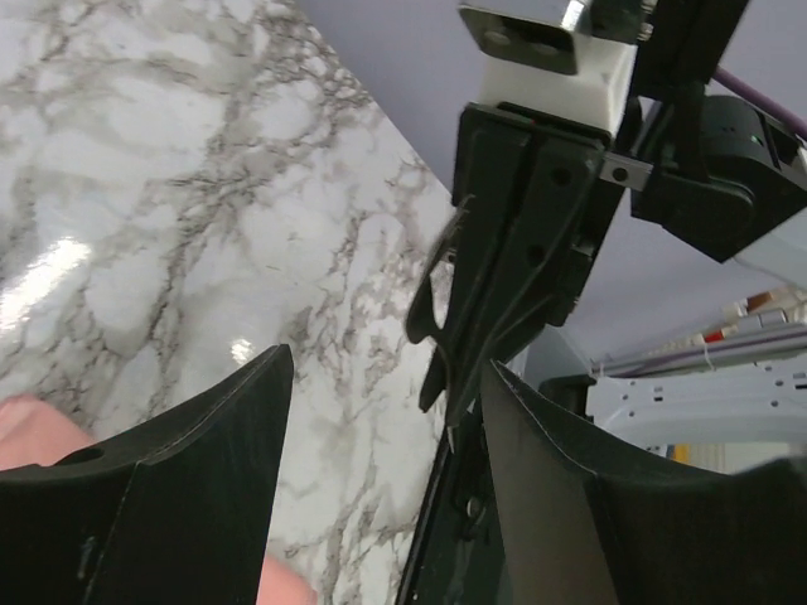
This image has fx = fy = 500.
- L/R offset to the pink cloth at (38, 435) from the tips? (in millimetres) Return JSON. Use signs: + is left.
- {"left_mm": 197}
- In gripper-forward terms, how far away is the pink cloth at (38, 435) from the tips? (in millimetres) Return JSON.
- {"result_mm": 38}
